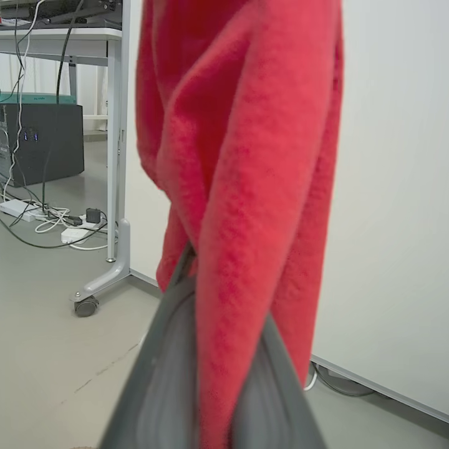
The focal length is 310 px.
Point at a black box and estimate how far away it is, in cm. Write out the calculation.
Position in the image: (50, 120)
Edges: (34, 103), (37, 182)
Size in pixels = √((37 − 34)² + (182 − 103)²) = 79 px
Actual size ≈ 45.4 cm
Distance = focal length × actual size ÷ size in pixels = 310 × 45.4 ÷ 79 = 178.2 cm
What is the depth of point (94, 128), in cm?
311.6
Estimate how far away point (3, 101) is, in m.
1.465
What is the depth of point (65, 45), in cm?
94.7
